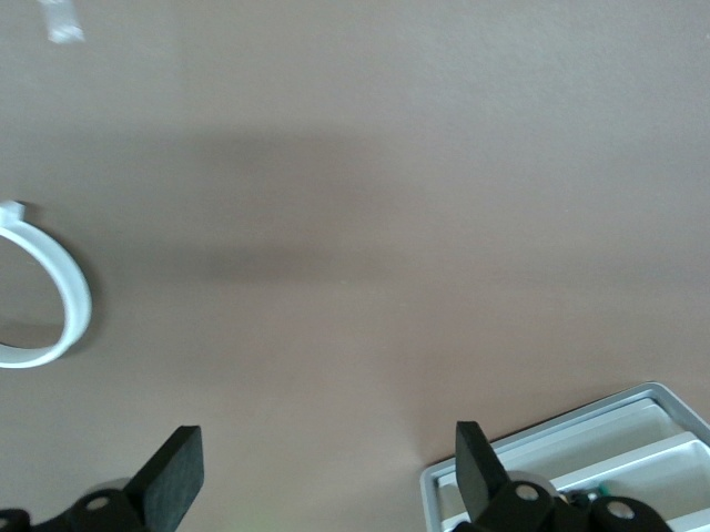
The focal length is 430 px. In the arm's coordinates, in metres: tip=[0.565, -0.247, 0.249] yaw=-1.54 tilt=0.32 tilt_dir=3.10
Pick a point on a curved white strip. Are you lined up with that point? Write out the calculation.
Curved white strip: at (70, 282)
Going straight down, the gripper lands at: (352, 228)
Error right in the picture ≈ -0.274 m
Error up in the picture ≈ -0.047 m
Picture right, in the arm's axes = (cos(yaw), sin(yaw)) = (cos(-1.54), sin(-1.54)) = (0.031, -1.000)
Picture up, in the arm's axes = (-sin(yaw), cos(yaw)) = (1.000, 0.031)
Move = error right · picture right + error up · picture up = -0.274 · (0.031, -1.000) + (-0.047) · (1.000, 0.031) = (-0.055, 0.273) m
Goal = tip + move = (0.565, -0.247) + (-0.055, 0.273) = (0.510, 0.026) m
Distance to move = √((-0.055)² + 0.273²) = 0.278 m
Lined up (within 0.02 m)? 0.278 ≥ 0.02, so no
